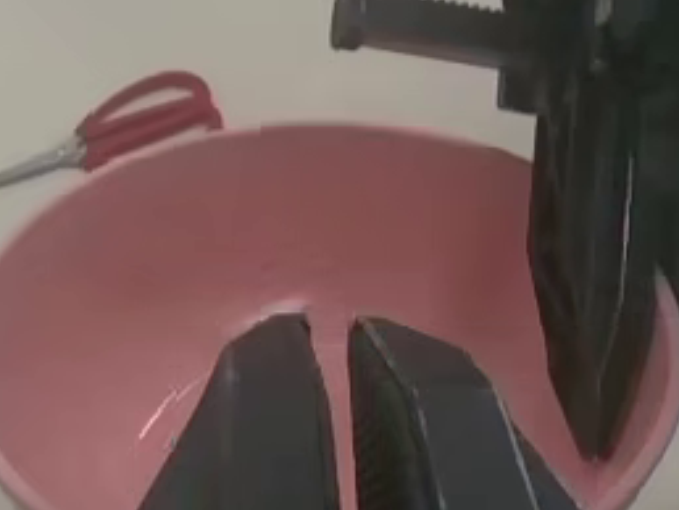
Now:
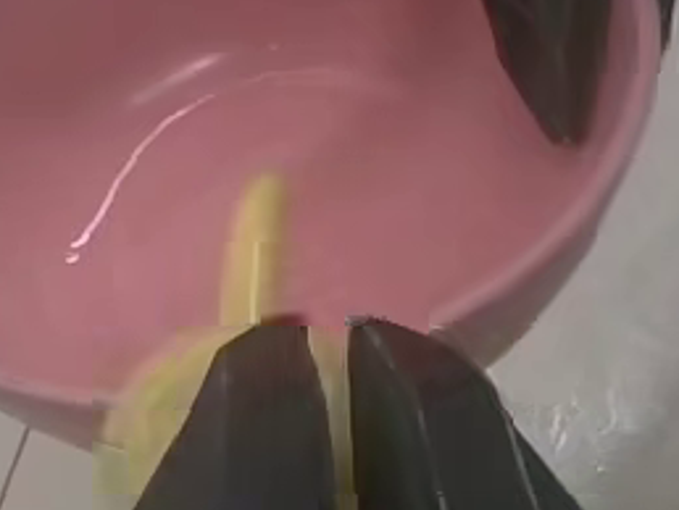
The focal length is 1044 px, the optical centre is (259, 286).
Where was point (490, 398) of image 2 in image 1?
on the gripper
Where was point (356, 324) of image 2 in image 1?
on the gripper
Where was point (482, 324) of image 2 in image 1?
out of view
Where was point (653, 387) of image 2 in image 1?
out of view
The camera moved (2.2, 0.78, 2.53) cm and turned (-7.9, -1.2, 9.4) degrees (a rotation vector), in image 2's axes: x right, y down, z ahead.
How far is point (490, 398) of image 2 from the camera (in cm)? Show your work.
In image 1: it moves with the camera, so can't triangulate
Estimated depth ≈ 7.6 cm
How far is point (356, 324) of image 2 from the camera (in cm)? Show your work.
In image 1: it moves with the camera, so can't triangulate
Estimated depth ≈ 9.3 cm
